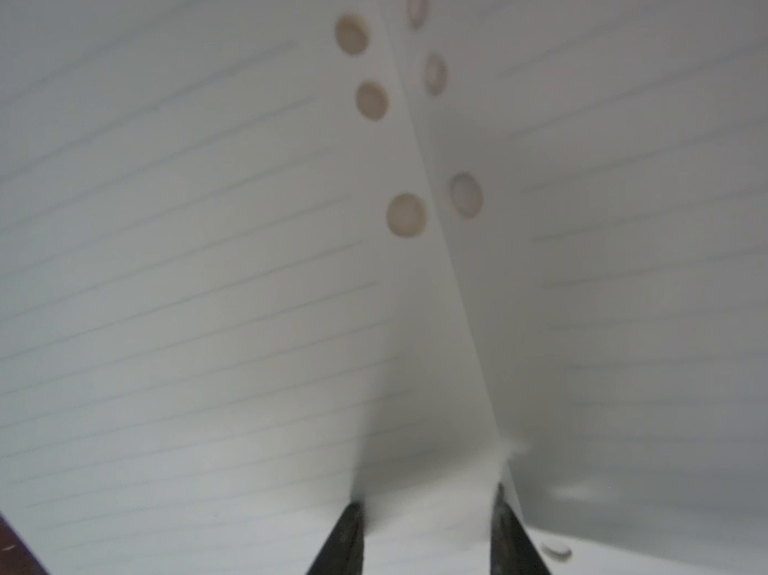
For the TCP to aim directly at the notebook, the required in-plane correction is 0.4 centimetres to the left and 6.6 centimetres up.
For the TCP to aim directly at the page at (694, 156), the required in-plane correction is 4.1 centimetres to the right and 8.2 centimetres up.
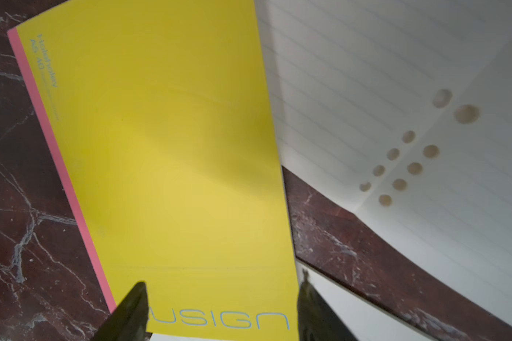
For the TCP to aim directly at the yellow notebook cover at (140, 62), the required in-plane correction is 4.6 centimetres to the left and 7.0 centimetres up.
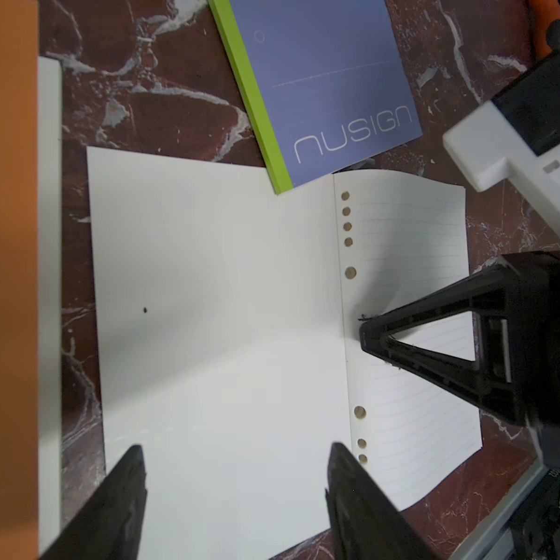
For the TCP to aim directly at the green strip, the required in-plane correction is 0.1 centimetres to the left and 12.3 centimetres up.
